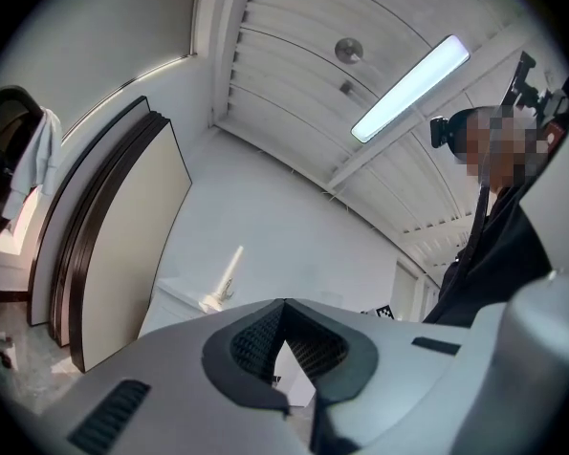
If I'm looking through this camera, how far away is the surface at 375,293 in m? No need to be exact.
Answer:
roughly 2.3 metres
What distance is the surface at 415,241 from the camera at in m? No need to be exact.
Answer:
roughly 2.3 metres
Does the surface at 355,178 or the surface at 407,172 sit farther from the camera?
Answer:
the surface at 355,178
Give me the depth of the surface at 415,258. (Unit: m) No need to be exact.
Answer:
roughly 2.8 metres
